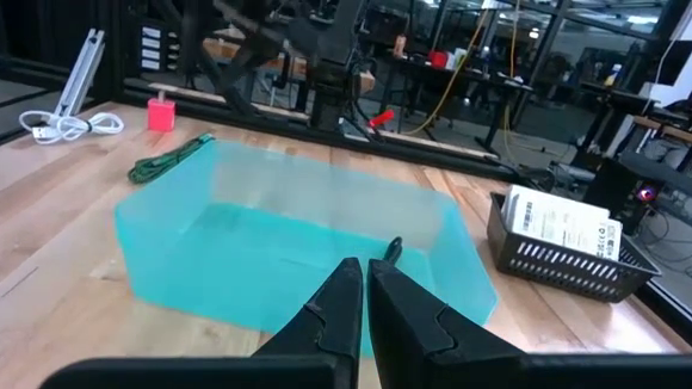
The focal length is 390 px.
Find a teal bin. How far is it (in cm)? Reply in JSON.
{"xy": [301, 233], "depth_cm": 40.1}
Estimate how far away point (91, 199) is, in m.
0.368
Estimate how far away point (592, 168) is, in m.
3.682
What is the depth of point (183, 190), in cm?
34.3
